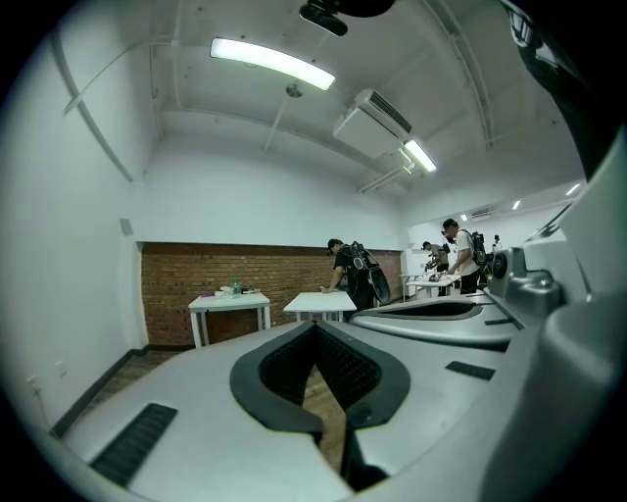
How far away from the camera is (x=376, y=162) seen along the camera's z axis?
2757 mm

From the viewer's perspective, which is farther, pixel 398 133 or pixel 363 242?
pixel 363 242

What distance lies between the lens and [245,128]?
1.716 meters

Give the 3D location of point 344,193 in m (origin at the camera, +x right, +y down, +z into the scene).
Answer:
(0.677, -1.133, 2.869)

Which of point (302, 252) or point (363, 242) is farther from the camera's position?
point (363, 242)

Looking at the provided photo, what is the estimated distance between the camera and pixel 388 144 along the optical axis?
173.2 cm

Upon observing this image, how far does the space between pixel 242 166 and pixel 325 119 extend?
57.06 inches

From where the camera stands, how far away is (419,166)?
254.5cm

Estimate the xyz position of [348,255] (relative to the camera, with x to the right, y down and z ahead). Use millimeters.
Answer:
(455, 76, 1776)

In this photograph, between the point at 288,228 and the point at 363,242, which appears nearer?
the point at 288,228

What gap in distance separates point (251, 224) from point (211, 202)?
0.597 meters

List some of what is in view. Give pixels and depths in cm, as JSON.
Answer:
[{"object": "brick wall", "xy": [176, 285], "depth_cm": 141.3}, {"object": "person", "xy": [351, 270], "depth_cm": 179.1}]

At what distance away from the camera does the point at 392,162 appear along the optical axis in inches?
106.64

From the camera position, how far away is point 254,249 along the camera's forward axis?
198.5 cm

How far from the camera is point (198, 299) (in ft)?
4.372

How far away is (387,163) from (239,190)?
2995 mm

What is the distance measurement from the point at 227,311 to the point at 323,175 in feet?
9.098

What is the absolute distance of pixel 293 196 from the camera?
7.427ft
